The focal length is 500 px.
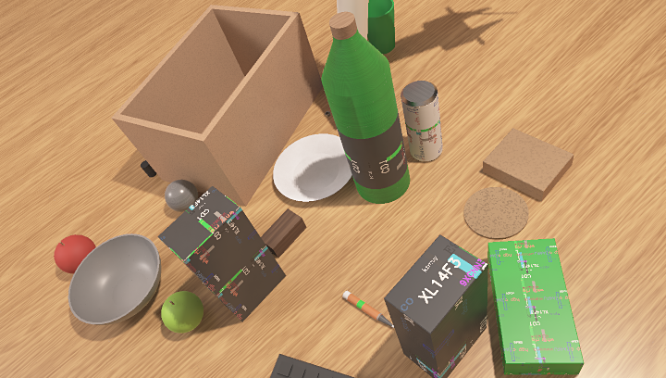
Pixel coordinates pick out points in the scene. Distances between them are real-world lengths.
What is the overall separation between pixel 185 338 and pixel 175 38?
0.789 m

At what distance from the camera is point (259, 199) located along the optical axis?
2.799 ft

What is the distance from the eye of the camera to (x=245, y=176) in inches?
32.66

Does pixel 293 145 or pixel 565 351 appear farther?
pixel 293 145

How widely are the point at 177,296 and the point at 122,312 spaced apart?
130 millimetres

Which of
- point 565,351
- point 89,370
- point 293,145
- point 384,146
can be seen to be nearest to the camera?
point 565,351

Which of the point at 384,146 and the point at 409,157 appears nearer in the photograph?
the point at 384,146

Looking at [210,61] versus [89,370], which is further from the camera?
[210,61]

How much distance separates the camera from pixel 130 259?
825 mm

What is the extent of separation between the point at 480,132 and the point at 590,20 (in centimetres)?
32.4

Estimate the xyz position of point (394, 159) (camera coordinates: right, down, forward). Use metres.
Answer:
(0.088, -0.042, 0.720)

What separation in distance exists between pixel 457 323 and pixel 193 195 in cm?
50.6

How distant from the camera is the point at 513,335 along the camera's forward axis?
0.586 m

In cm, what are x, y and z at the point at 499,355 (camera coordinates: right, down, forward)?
(20.3, 20.3, 61.8)

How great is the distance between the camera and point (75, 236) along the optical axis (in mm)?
826

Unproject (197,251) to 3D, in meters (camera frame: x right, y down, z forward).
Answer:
(-0.161, 0.074, 0.586)

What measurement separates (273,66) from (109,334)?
19.63 inches

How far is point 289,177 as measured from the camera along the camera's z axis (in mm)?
857

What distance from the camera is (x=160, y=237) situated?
607 millimetres

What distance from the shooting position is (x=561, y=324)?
1.907 feet

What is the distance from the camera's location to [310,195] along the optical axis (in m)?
0.818

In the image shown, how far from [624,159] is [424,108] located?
30.2cm

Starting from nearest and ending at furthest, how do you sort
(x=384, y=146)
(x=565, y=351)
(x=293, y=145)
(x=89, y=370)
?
1. (x=565, y=351)
2. (x=384, y=146)
3. (x=89, y=370)
4. (x=293, y=145)
